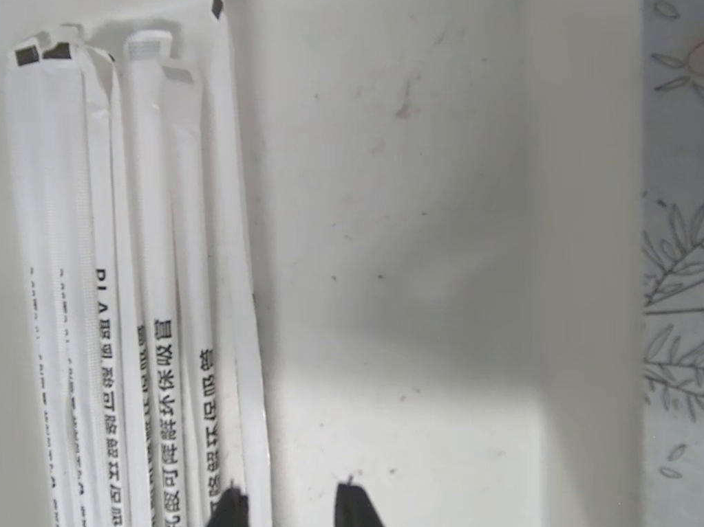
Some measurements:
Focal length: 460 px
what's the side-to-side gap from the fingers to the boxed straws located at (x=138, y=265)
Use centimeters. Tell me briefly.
Approximately 5.0 cm left.
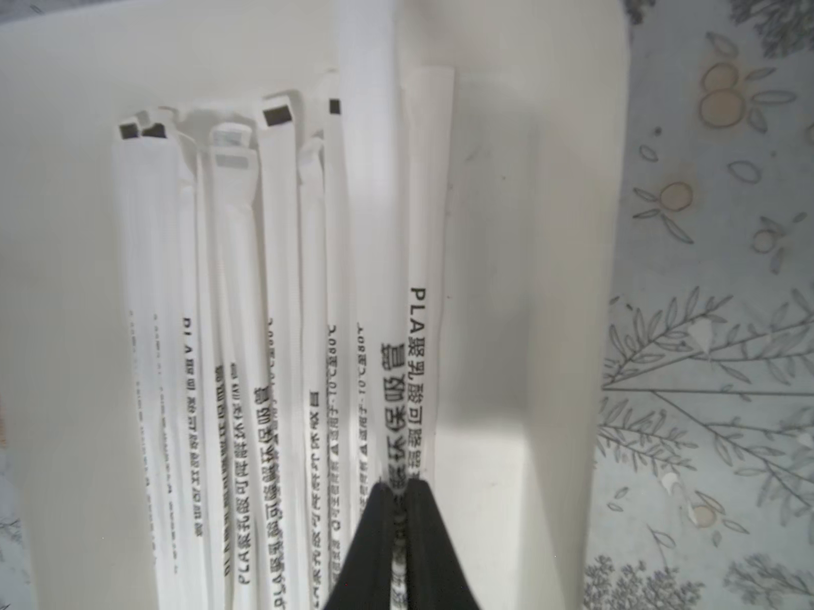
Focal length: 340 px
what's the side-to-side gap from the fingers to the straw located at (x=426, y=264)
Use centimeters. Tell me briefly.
Approximately 0.8 cm right.
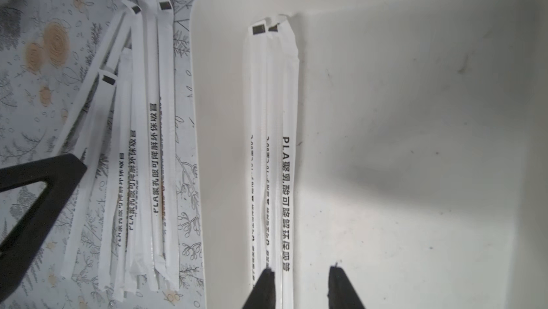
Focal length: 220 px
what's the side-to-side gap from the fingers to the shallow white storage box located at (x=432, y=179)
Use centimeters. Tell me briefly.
Approximately 7.6 cm right.
